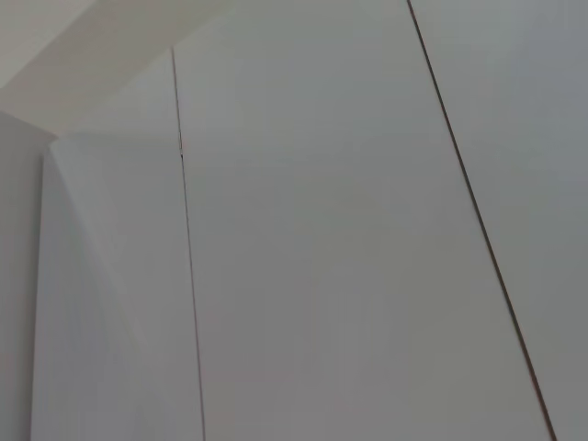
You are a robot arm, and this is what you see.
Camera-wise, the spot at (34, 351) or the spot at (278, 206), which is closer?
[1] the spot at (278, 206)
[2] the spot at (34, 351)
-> 1
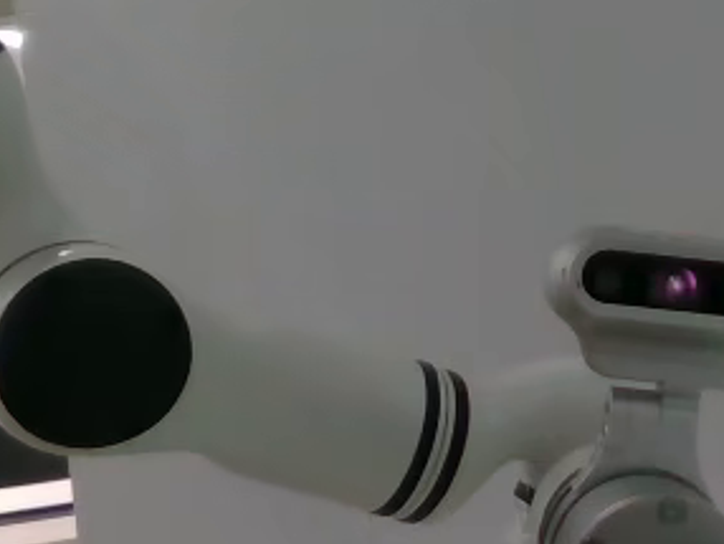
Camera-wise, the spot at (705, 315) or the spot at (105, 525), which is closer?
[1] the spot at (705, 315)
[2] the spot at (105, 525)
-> 1
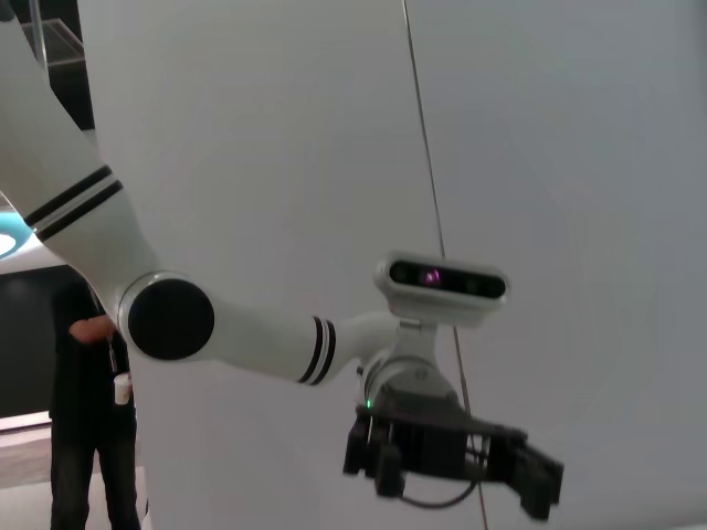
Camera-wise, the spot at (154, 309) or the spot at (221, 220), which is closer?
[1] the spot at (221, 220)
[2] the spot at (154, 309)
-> 2
